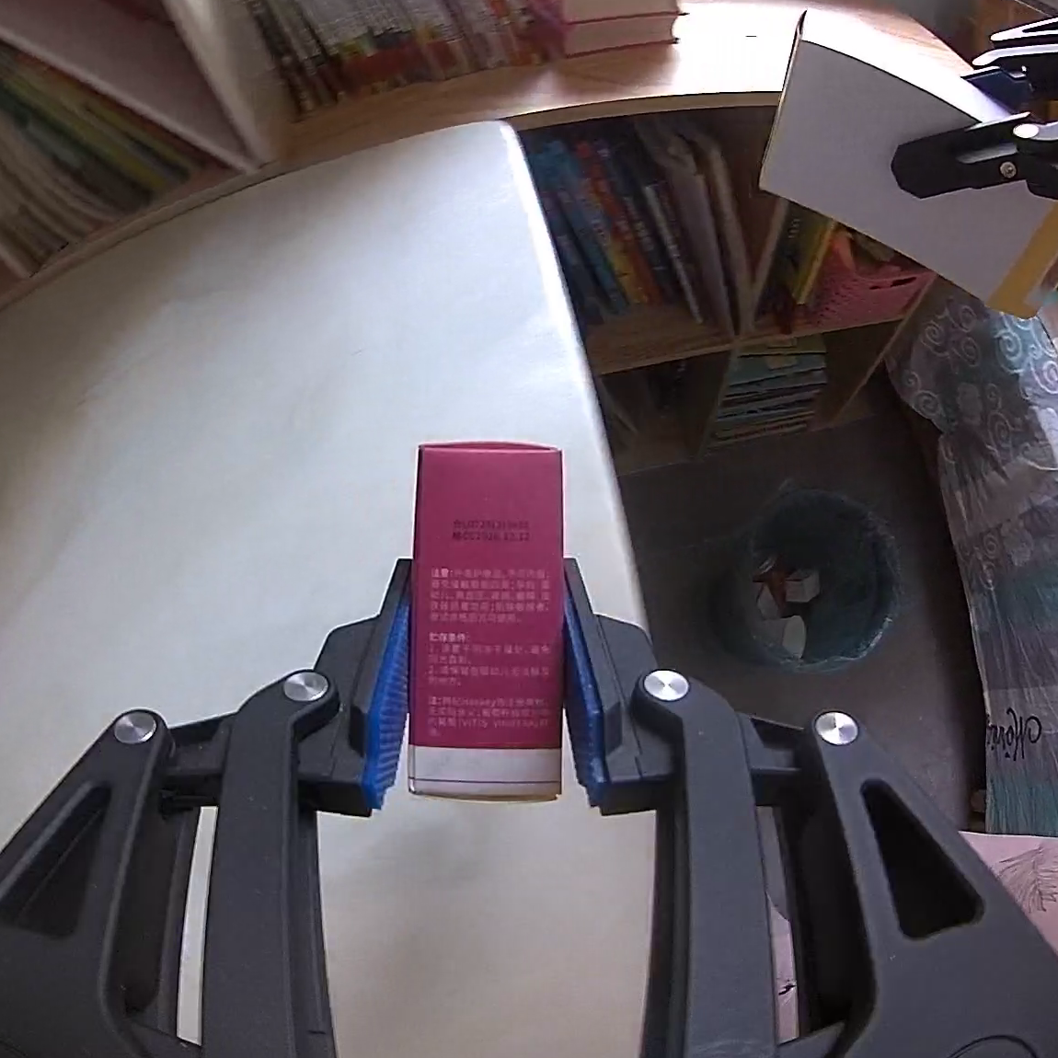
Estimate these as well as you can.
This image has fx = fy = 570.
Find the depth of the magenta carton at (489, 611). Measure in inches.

About 4 inches

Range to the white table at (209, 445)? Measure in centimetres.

About 25 centimetres

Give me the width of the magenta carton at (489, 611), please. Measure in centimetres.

About 3 centimetres

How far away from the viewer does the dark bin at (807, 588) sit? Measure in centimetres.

About 77 centimetres

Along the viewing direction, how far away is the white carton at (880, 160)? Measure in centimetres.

About 13 centimetres

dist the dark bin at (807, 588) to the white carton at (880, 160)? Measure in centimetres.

About 80 centimetres

